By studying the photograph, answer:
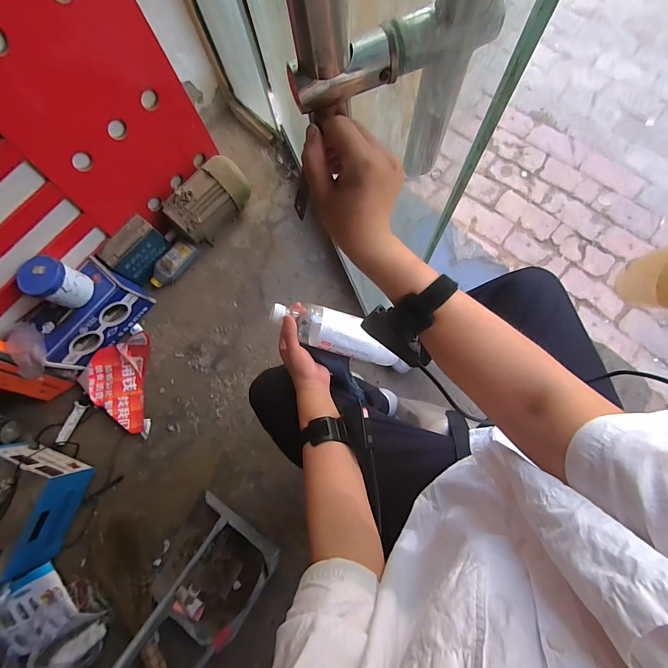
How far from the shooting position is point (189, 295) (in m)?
1.200

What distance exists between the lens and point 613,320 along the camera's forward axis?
1259mm

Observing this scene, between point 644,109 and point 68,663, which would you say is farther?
point 644,109

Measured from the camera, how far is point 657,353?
1.247 metres

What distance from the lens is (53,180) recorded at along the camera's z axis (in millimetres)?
856

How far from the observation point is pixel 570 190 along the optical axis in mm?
1397

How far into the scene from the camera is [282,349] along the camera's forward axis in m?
0.537

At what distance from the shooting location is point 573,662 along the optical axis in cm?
17.3

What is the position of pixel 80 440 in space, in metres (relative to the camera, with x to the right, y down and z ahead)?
(-0.842, 0.355, 1.116)

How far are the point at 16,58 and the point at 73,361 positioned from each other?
2.604ft

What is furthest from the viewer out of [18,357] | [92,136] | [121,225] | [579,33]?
[579,33]

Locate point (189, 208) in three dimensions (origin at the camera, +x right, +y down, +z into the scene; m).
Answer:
(-0.466, -0.403, 1.084)

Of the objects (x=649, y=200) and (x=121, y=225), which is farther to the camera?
(x=649, y=200)

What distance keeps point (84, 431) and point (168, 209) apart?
78.8 centimetres

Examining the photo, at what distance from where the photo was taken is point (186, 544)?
1.020 metres

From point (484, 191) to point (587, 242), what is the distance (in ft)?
1.477

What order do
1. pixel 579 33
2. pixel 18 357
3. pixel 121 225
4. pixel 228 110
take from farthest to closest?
pixel 579 33 > pixel 228 110 > pixel 121 225 > pixel 18 357

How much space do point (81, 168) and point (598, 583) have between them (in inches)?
47.63

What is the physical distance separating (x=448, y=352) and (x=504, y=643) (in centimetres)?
20.0

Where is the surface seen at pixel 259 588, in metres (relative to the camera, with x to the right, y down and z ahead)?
(-0.207, 0.707, 0.936)

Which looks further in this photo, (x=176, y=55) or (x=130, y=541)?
(x=176, y=55)

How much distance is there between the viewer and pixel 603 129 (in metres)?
1.439

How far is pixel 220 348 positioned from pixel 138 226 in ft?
1.531
